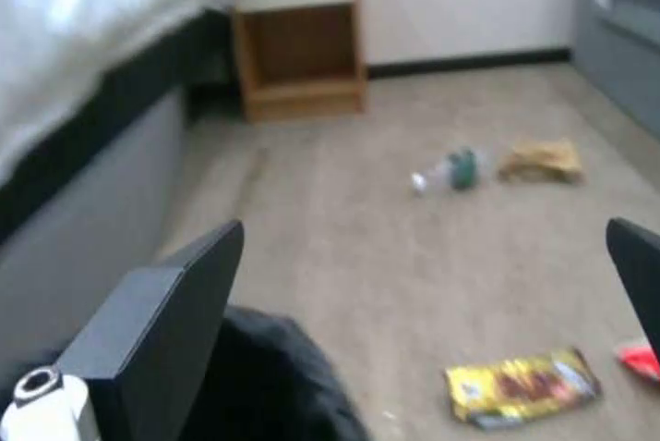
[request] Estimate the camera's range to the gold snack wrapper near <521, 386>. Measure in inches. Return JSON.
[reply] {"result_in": 24.1}
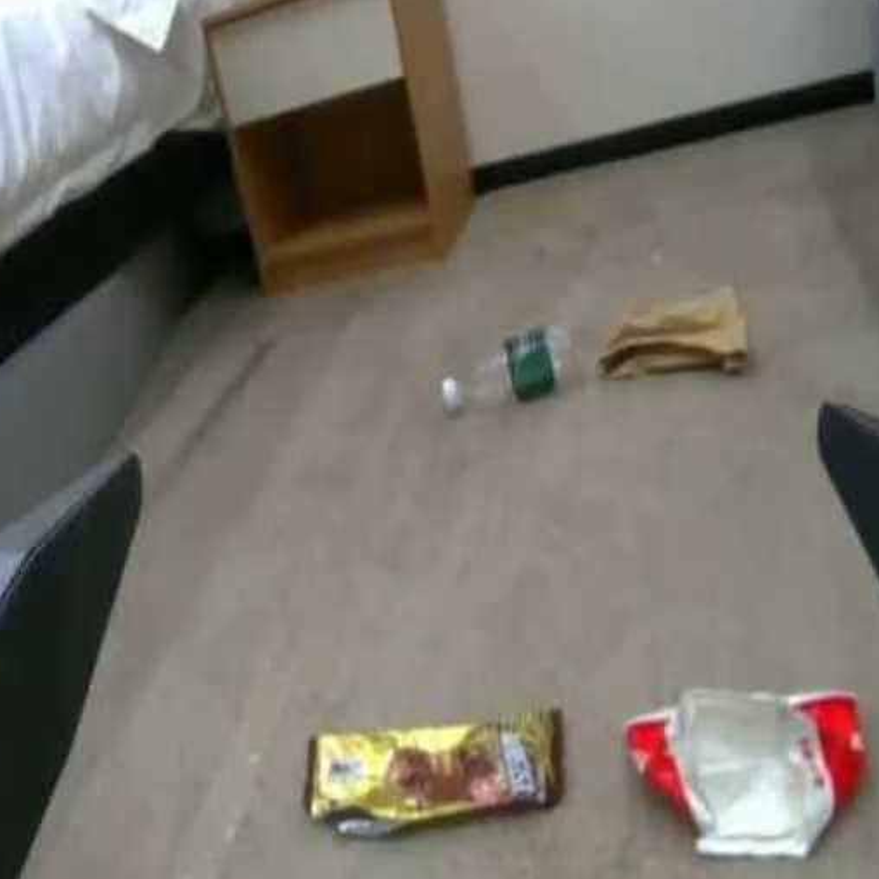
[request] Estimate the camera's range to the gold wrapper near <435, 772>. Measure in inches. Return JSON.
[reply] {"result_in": 26.3}
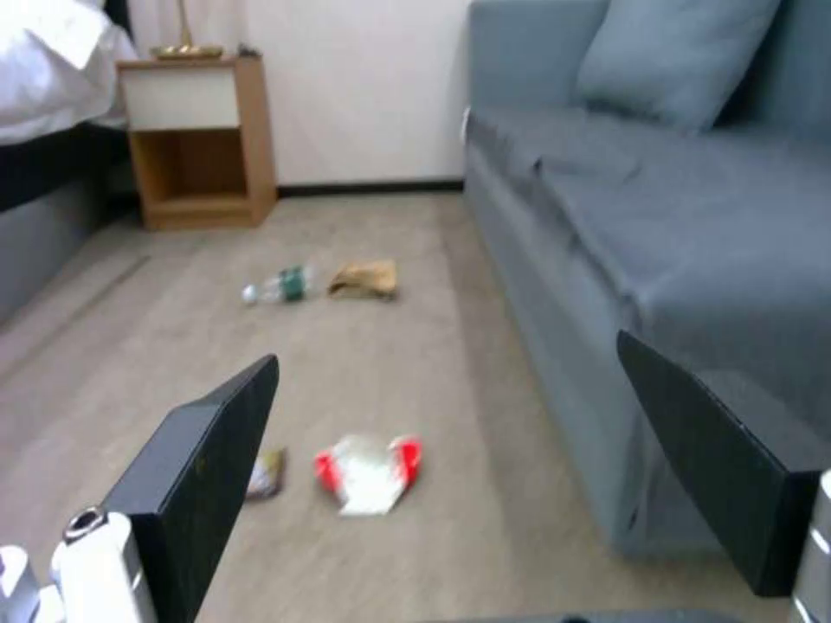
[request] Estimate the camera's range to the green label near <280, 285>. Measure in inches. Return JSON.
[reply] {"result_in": 43.2}
